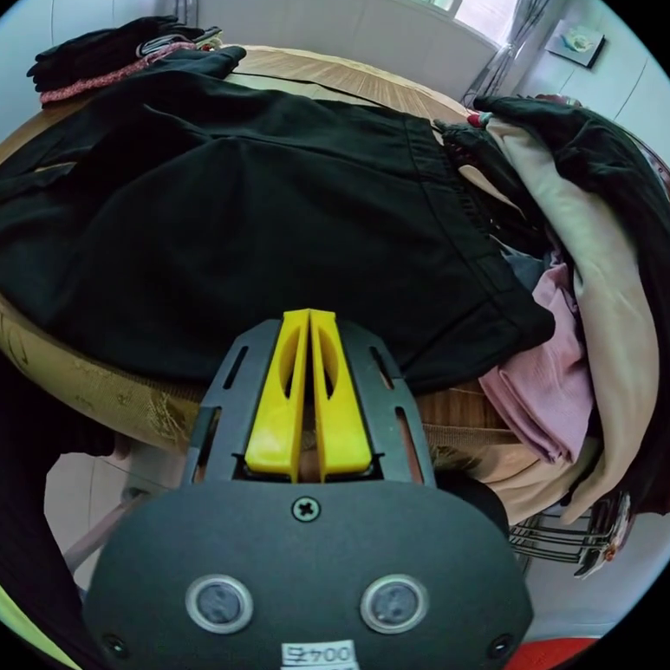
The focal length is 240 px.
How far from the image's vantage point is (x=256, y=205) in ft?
0.65

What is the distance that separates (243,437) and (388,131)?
1.638 ft

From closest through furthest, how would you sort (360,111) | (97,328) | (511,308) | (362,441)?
(362,441) → (97,328) → (511,308) → (360,111)

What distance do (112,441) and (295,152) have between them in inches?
31.85

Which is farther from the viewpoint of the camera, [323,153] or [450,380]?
[323,153]

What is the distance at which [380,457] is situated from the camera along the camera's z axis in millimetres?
63

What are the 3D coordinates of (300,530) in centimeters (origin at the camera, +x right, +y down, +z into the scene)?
(-0.6, 4.2, 4.2)

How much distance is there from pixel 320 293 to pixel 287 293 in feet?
0.08

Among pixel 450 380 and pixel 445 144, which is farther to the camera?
pixel 445 144

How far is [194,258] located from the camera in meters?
0.16

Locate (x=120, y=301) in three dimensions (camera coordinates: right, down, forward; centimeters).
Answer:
(-16.0, -2.4, 13.6)

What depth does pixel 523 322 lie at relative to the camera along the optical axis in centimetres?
19.0

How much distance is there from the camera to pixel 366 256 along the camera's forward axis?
0.697 feet

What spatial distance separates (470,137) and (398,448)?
612 millimetres

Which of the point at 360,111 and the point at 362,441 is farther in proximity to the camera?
the point at 360,111

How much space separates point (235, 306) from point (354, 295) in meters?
0.09

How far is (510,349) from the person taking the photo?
0.602 feet

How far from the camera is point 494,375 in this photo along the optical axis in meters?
0.21

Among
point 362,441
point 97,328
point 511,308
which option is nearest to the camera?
point 362,441

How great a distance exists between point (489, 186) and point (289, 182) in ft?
1.37

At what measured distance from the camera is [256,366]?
0.278ft

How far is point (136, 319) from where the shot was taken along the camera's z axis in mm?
139

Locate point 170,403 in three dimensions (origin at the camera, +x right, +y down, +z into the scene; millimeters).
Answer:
(-125, 54, 154)
